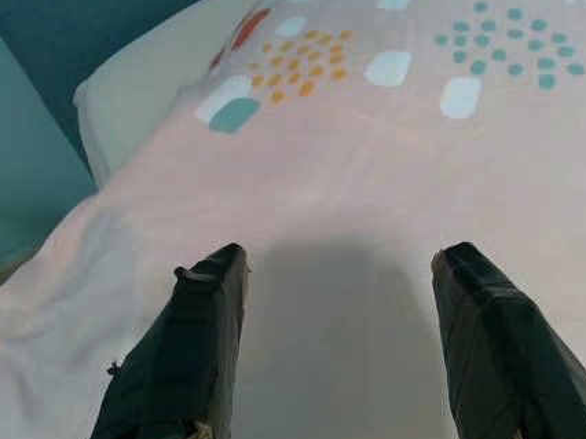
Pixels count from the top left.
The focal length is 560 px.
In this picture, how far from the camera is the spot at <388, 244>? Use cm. 18.1 centimeters
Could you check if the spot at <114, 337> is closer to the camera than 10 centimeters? no
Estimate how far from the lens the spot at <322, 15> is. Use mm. 277 millimeters
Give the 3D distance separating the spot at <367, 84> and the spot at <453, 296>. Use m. 0.162 meters
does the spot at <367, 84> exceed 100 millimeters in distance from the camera yes
